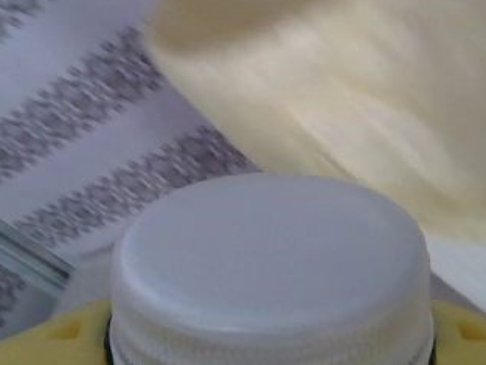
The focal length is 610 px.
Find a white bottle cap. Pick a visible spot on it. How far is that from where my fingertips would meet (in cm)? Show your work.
Where the fingertips would meet: at (273, 338), depth ≈ 9.3 cm
White bottle cap: at (274, 326), depth ≈ 6.6 cm
Ahead = object depth − fingertip depth = 6.6 − 9.3 = -2.7 cm
Right of the fingertips ≈ 0.0 cm
Down from the fingertips ≈ -1.2 cm
Total distance = √(ahead² + right² + down²) = √((-2.7)² + 0.0² + (-1.2)²) = 3.0 cm
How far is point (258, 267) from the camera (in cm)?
7.5
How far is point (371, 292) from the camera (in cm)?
7.1
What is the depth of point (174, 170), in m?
0.71
